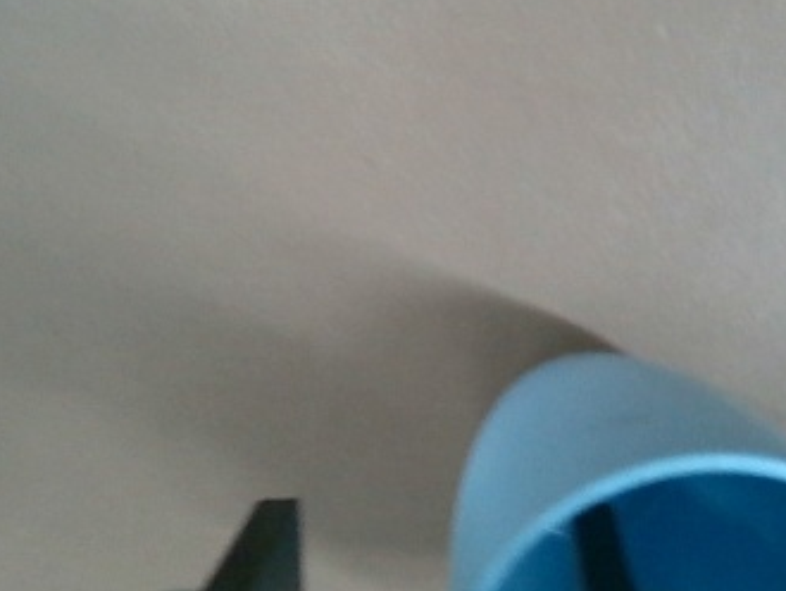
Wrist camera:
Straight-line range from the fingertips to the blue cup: 6.3 centimetres.
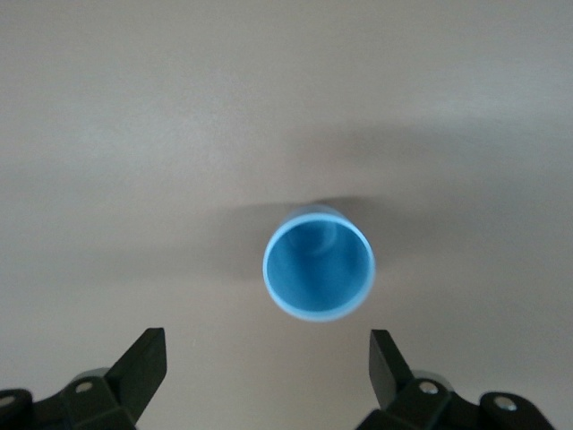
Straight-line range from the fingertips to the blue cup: 16.4 centimetres.
